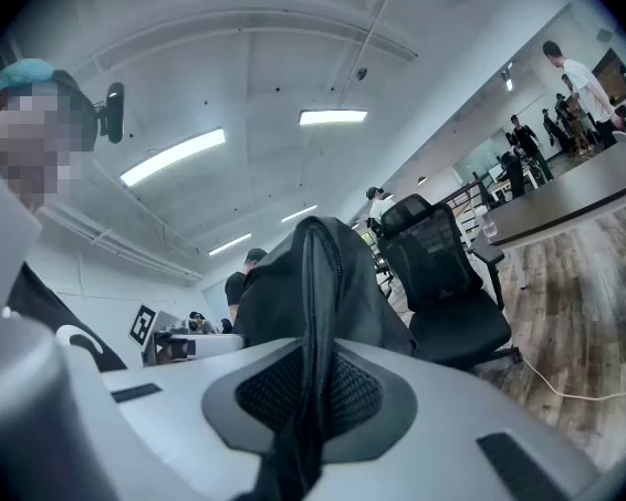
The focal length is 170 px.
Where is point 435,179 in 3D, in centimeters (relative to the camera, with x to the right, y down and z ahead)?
(405.0, -242.5, 462.2)

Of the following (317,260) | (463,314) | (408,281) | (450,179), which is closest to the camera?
(317,260)

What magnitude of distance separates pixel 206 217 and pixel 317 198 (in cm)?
339.9

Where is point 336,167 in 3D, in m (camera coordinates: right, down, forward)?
(0.671, -2.405, 4.561)

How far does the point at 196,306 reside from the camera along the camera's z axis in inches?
155.17

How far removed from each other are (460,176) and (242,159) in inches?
236.97

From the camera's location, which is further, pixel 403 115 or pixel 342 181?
pixel 342 181

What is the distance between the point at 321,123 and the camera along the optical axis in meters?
2.090

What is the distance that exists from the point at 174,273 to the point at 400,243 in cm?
463.7

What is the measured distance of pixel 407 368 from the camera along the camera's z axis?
0.060m

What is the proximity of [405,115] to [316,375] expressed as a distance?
4.196m

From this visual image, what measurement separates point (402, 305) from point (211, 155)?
3976 mm

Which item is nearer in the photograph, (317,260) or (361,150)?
(317,260)

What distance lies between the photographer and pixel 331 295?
0.334ft

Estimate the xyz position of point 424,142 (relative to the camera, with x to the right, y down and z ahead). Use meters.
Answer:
(2.141, -2.156, 2.593)

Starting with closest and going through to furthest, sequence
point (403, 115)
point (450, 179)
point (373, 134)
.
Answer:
point (403, 115) → point (373, 134) → point (450, 179)

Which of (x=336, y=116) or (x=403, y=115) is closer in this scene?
(x=336, y=116)

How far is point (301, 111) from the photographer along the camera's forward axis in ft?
5.886

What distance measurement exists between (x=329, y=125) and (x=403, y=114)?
5.065 feet

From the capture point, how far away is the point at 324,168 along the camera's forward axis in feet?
14.917

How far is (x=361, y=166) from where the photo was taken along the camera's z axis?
4.358 meters

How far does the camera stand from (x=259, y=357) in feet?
0.238

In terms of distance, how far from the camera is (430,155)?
418.8 centimetres
